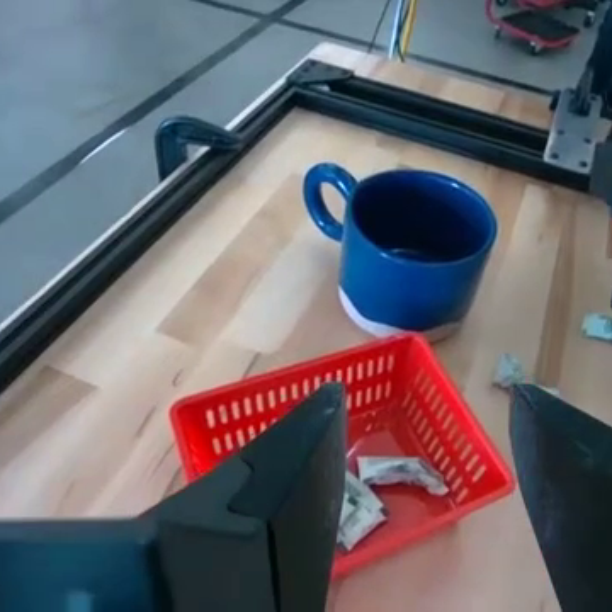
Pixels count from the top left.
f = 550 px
- How far forward along the gripper's axis does the blue mug sit relative to the gripper's fingertips? Round it. Don't use digits.
- thirty-three centimetres
- Would the gripper still be short of the red basket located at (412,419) after advancing 40 centimetres in the direction it points? Return a boolean.
- false
- on the wrist cam picture how far up or down is the red basket from where the fingers aim
Round it. Don't use digits.
- down by thirteen centimetres
